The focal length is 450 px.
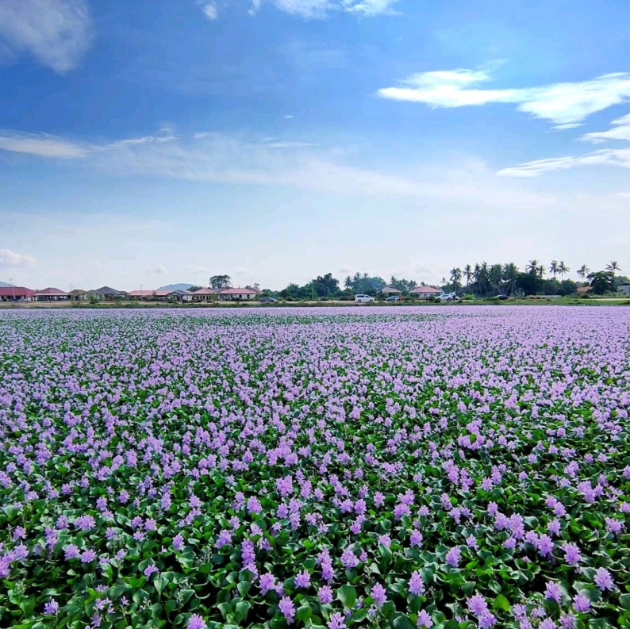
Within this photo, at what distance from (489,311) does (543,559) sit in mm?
31033

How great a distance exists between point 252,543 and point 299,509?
568 millimetres

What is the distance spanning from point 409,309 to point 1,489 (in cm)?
3364

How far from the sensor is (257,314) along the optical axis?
96.2 feet

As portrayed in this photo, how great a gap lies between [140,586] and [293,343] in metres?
11.1

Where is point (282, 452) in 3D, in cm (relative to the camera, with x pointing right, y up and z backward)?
(-34, -144, -456)

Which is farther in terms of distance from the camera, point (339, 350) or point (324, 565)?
point (339, 350)

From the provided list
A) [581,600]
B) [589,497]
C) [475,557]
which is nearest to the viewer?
[581,600]

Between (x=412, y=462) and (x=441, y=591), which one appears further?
(x=412, y=462)

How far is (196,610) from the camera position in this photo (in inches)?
96.2

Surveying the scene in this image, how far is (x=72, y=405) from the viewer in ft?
21.8

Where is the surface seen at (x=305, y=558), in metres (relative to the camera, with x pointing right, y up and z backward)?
(-0.07, -1.63, -2.89)

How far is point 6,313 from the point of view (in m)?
32.5

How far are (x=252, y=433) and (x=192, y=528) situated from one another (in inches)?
81.8

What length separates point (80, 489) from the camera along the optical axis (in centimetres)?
391

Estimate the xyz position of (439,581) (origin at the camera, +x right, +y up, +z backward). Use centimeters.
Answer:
(75, -161, -261)

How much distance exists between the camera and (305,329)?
59.1 ft

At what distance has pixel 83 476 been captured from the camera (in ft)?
13.6

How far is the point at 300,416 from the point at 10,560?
12.5 feet

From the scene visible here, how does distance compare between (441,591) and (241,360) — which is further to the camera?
(241,360)

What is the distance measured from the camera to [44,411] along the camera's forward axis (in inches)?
251

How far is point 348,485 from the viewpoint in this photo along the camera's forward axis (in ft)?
13.1

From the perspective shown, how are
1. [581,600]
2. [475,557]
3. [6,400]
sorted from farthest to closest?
[6,400], [475,557], [581,600]
